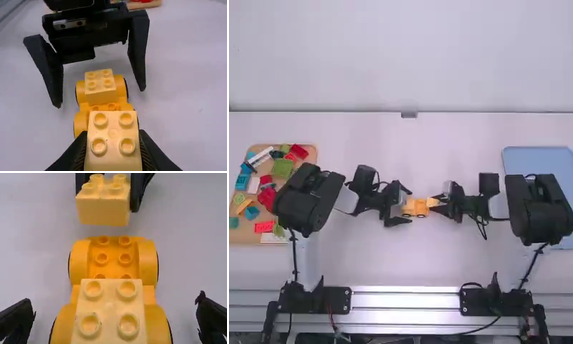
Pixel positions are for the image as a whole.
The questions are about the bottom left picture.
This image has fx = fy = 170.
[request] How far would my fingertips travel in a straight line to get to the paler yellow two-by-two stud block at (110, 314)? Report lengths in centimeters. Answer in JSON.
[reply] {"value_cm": 2.0}
